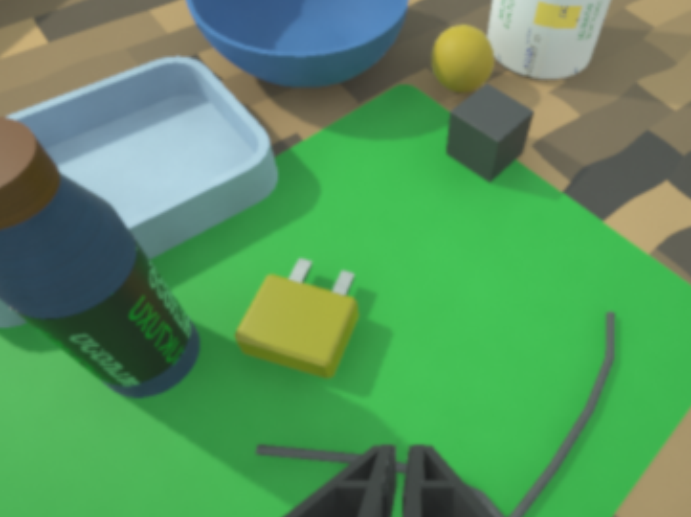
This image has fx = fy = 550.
What distance is there between the tray at (127,163) and the bottle at (56,253) (cm)? Roughly is fine. Say it as you would aloud.
Answer: sixteen centimetres
How far away does the bowl at (299,6) sit from the point where this was shot (cm)? Roughly is fine. Say it as you would aloud.
Answer: forty centimetres
depth from camera for the tray at (127,163)
Measure in cm. Roughly is fine. Say it as you would aloud.
Answer: thirty-three centimetres
Is the cube at (489,133) or is the bottle at (56,253) the farther one from the camera?
Answer: the cube
